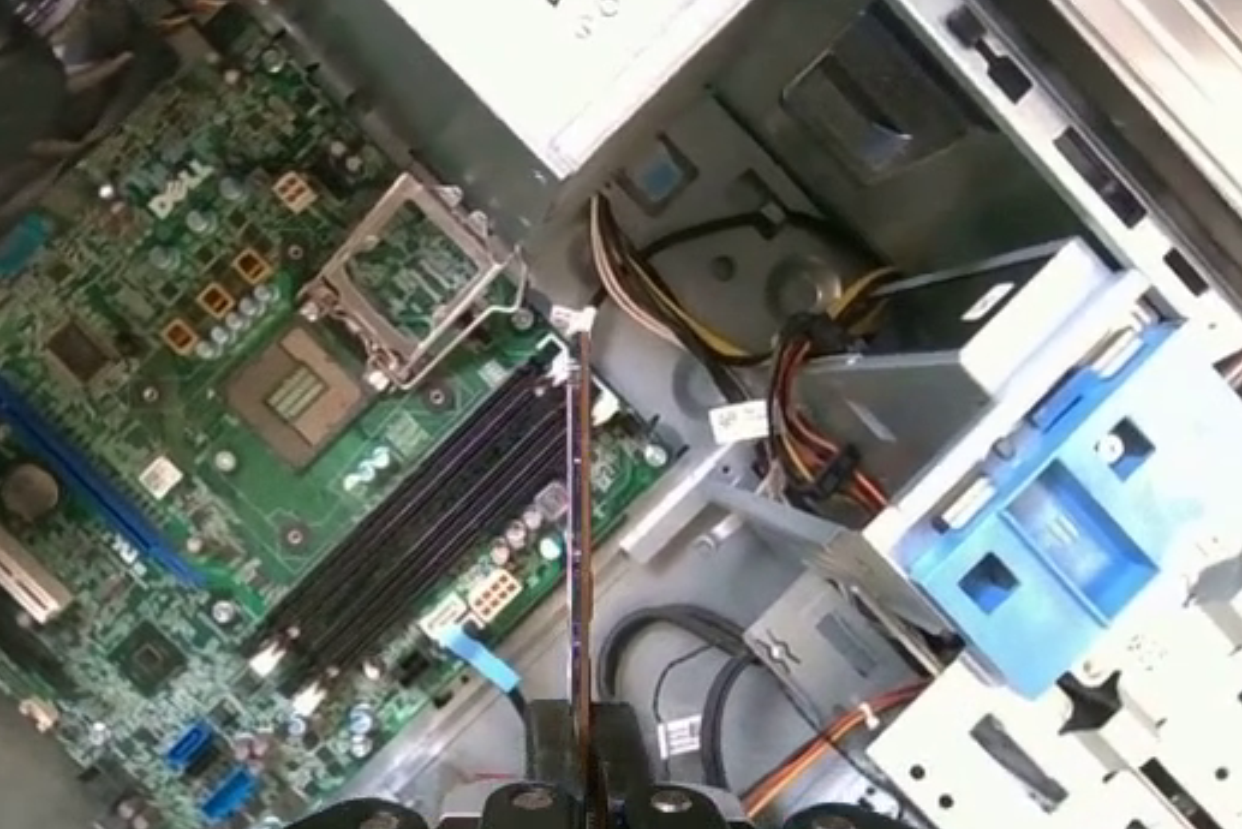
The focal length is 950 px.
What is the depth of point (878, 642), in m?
0.327
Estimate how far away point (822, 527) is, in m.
0.238
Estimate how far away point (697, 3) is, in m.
0.213
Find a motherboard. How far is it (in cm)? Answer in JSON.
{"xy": [212, 474], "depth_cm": 35.6}
